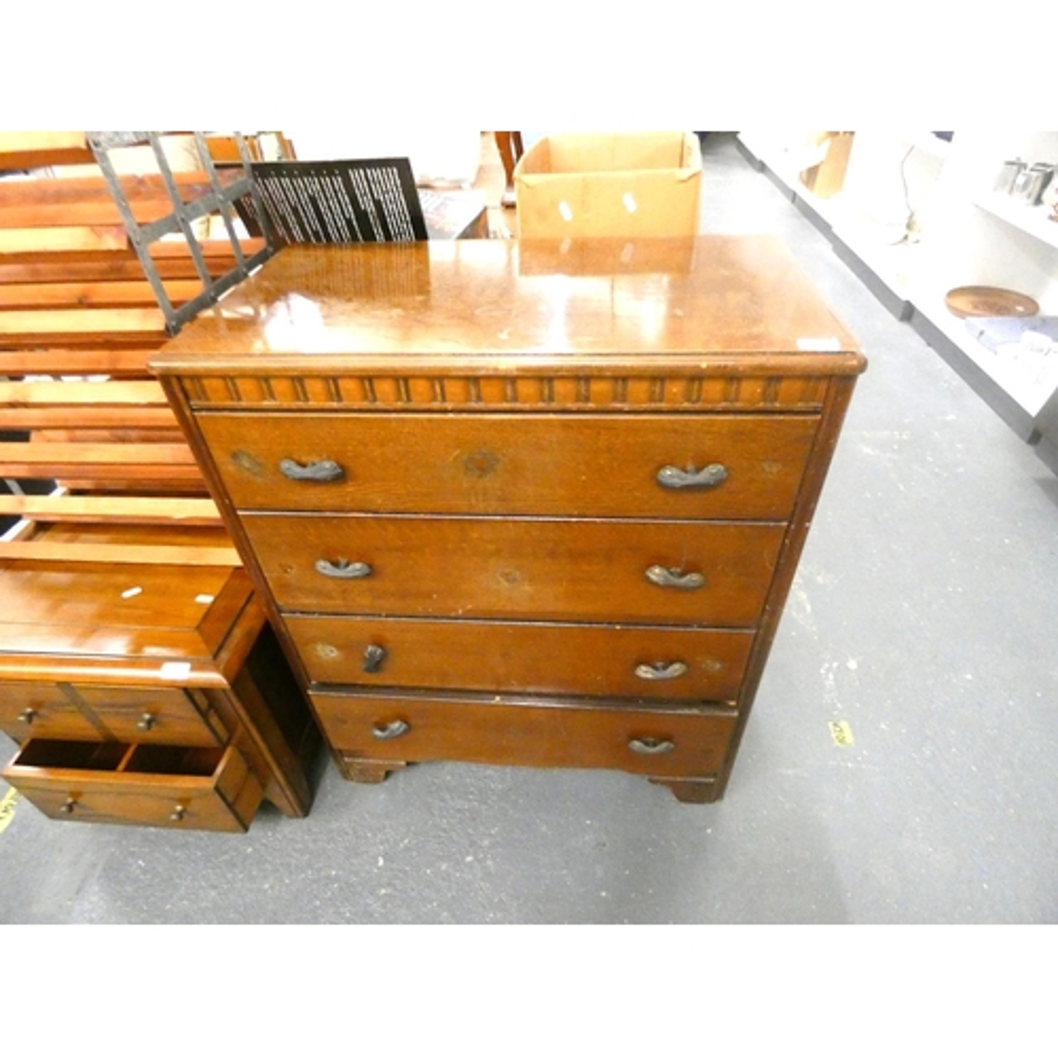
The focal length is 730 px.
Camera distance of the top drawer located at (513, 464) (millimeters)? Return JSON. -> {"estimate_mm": 865}
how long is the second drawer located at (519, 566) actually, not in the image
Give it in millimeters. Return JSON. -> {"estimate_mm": 681}
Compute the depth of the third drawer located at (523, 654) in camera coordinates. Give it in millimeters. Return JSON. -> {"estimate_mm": 1100}
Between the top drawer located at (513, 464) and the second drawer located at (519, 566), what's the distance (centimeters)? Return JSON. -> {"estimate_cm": 16.7}
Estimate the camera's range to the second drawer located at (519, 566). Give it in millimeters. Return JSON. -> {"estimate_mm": 975}
